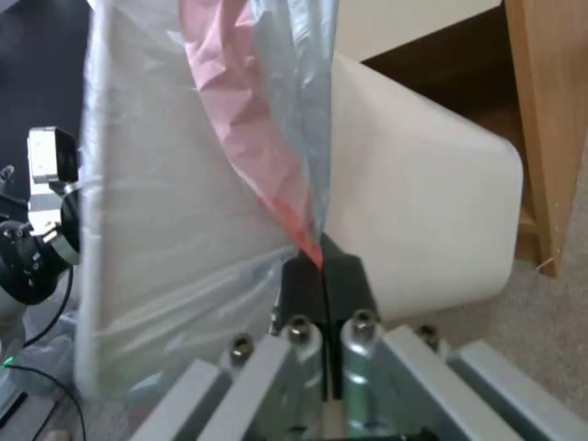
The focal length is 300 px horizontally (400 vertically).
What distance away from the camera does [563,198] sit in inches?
14.90

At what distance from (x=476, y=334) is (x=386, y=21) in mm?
317

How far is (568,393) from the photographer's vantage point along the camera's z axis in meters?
0.312

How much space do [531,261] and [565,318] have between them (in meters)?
0.071

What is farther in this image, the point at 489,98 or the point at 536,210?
the point at 489,98

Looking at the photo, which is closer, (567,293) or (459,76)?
(567,293)

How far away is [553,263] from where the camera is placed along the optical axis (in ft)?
1.204

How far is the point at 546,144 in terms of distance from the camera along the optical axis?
32.3cm

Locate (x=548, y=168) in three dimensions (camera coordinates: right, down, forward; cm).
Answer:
(28.5, -4.4, 33.2)

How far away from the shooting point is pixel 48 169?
0.961 feet

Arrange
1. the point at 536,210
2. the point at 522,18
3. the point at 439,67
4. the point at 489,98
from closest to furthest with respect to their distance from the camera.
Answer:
1. the point at 522,18
2. the point at 536,210
3. the point at 489,98
4. the point at 439,67

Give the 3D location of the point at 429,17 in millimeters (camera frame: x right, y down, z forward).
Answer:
(139, -157, 305)

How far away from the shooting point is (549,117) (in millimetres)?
332

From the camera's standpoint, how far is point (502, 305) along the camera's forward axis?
0.393m

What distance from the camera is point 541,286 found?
37.8 cm

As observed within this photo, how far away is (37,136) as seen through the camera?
0.298m

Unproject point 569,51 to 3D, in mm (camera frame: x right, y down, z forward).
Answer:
(349, -161, 376)

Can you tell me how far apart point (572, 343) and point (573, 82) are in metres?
0.260

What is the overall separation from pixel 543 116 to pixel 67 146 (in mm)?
510

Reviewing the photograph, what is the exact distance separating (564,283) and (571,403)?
0.112 meters

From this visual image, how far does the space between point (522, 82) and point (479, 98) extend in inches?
10.95

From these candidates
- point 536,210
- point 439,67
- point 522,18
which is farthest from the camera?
point 439,67
